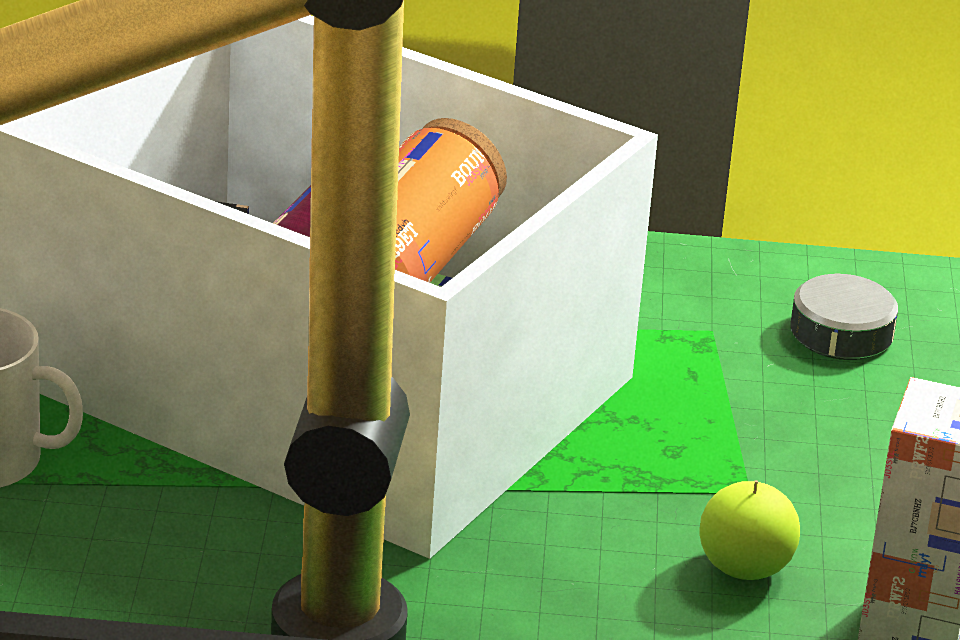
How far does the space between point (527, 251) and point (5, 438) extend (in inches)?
16.05

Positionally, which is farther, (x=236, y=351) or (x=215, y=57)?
(x=215, y=57)

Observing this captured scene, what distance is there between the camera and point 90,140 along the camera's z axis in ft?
7.871

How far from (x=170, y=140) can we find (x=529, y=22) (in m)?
1.498

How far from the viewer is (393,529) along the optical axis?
2.258 meters

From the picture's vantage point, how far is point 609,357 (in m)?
2.418

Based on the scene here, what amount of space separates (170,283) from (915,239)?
90.15 inches

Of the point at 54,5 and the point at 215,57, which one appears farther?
the point at 54,5

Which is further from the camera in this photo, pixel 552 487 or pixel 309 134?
pixel 309 134

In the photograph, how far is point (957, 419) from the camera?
6.917 ft

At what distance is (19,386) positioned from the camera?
2259 mm

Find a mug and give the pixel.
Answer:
[26,400]

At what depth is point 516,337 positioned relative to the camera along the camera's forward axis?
88.74 inches

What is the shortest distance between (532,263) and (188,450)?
0.310m

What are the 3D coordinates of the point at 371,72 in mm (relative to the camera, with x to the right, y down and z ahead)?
(-66, -151, 1898)

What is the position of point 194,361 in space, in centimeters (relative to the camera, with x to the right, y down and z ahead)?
(-21.1, 3.1, 229.3)

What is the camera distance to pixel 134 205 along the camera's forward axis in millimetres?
2256

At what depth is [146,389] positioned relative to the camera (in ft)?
7.657
